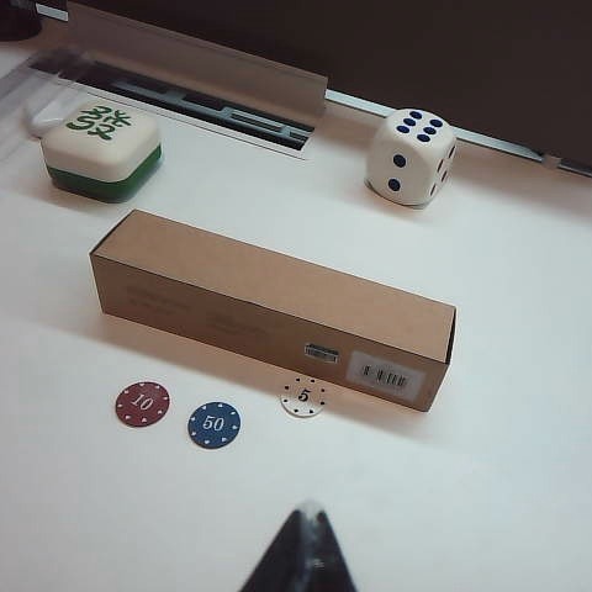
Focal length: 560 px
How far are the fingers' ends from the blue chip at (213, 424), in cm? About 35.6 cm
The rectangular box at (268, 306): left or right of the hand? Left
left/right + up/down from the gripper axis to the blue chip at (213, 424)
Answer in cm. Left by 10.9 cm / down by 22.8 cm
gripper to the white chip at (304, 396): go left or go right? Left
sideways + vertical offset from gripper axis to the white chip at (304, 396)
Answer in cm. Left by 4.4 cm / down by 23.1 cm
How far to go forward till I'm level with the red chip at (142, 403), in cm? About 25.9 cm
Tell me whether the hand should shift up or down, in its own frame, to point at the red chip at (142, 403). Down
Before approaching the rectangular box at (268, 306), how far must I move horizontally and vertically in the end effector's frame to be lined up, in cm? Left by 7.0 cm / down by 15.4 cm
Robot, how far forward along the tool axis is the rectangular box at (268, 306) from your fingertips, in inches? About 11.9 in
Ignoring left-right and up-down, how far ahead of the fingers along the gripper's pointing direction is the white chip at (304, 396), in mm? About 286 mm
